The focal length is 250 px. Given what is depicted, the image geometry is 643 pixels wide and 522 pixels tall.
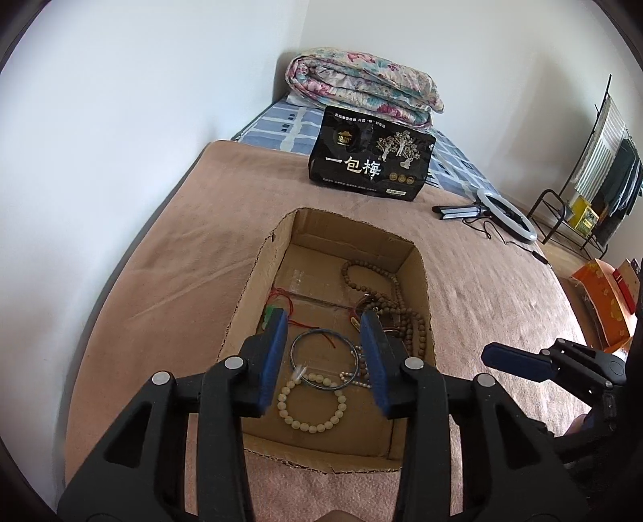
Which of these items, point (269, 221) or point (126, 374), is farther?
point (269, 221)

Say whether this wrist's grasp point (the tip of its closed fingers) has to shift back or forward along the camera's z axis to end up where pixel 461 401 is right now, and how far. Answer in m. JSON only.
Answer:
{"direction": "back", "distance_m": 0.071}

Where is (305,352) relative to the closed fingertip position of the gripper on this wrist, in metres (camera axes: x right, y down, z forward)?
(-0.016, 0.063, 0.098)

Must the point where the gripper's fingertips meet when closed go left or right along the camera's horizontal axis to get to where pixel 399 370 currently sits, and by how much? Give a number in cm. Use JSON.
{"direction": "right", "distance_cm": 2.6}

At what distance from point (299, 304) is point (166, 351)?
151 mm

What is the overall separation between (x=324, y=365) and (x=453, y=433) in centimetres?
17.3

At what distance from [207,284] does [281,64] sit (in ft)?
3.468

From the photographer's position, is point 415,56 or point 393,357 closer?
point 393,357

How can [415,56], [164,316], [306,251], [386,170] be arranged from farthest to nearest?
1. [415,56]
2. [386,170]
3. [306,251]
4. [164,316]

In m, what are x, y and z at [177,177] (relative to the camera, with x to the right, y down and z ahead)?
(-0.258, -0.134, 0.371)

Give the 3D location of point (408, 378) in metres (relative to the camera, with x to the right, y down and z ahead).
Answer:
(0.028, 0.041, 0.069)

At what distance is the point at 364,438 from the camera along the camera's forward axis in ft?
0.580

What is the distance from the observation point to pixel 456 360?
25.4 centimetres

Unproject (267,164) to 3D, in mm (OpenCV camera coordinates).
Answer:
(-110, -178, 470)

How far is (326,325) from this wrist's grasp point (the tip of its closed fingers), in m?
0.131

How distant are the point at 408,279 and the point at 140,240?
1.200 ft

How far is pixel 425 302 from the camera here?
0.778 feet

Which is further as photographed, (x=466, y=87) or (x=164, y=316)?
(x=466, y=87)

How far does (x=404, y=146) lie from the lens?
1.386ft

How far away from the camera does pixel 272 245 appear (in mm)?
259

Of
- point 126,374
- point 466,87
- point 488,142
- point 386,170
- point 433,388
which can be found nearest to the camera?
point 433,388

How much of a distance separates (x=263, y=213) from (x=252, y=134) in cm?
39.3

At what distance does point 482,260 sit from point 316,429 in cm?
42.5

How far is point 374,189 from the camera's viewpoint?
46.7cm

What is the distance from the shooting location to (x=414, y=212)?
475mm

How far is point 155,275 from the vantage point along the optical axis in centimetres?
24.5

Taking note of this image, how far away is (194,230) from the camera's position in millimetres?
309
